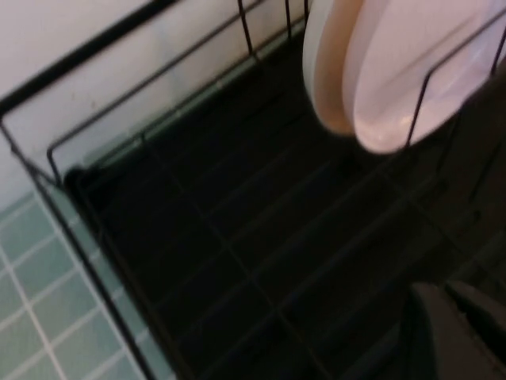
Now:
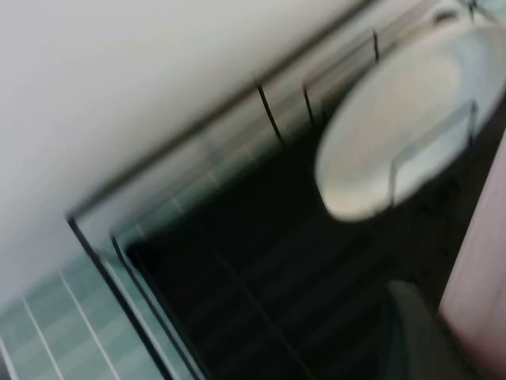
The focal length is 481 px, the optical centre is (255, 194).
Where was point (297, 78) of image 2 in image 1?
out of view
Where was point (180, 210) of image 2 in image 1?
[132, 139]
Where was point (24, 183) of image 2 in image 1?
out of view
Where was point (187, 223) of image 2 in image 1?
[140, 154]
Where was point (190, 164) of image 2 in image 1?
[147, 76]
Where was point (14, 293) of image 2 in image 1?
out of view
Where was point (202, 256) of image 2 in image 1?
[156, 189]
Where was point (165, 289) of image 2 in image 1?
[109, 224]
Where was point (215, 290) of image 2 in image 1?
[169, 225]
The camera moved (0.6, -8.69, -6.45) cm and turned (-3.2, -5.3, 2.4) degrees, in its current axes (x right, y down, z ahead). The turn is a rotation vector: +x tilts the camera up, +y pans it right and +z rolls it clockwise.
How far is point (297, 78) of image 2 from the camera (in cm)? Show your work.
In image 1: out of view, so can't triangulate
Estimated depth ≈ 46.6 cm
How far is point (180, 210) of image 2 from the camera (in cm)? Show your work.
In image 1: (132, 139)
Lens distortion: small
Without the rotation = (132, 139) rotated by (3.2, 5.3, -2.4) degrees = (175, 117)
Shift in y = 117 - 210 = -93 px
Pixels from centre = 117 - 194 = -77 px
Depth = (focal length * move down - pixels from centre * move ahead) / shift = (481 * (-8.69) - (-77) * (-6.45)) / (-93) = (-4179.89 - 496.65) / (-93) = -4676.54 / (-93) = 50.3 cm
